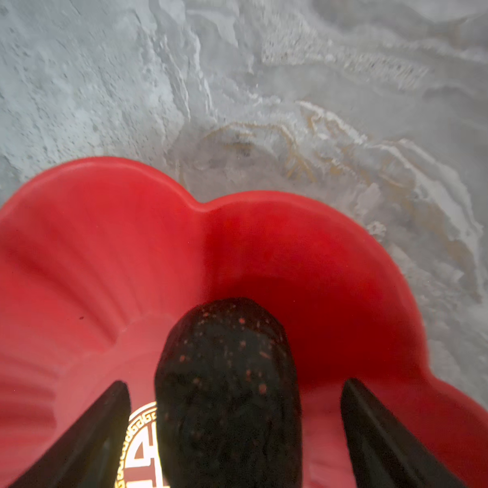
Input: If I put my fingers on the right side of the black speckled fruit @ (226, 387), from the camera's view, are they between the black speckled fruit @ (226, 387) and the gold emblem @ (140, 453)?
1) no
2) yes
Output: 1
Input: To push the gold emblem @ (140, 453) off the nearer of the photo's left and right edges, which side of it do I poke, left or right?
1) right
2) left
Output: 1
